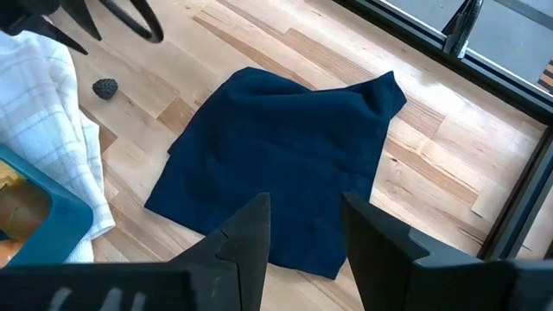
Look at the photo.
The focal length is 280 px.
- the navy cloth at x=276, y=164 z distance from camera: 12.2 in
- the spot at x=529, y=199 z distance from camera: 11.6 in
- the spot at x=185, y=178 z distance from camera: 12.3 in
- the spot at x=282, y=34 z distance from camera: 14.6 in
